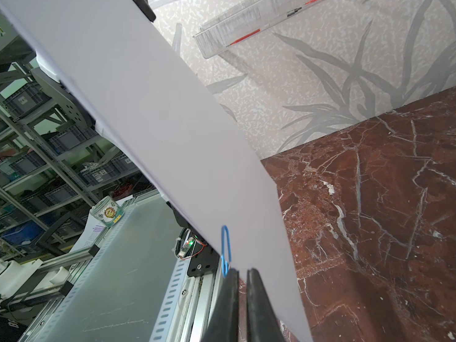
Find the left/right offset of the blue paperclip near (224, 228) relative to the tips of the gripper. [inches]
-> left by 0.4 inches
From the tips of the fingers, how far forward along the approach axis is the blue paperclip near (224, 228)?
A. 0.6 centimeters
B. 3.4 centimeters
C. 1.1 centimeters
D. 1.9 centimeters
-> B
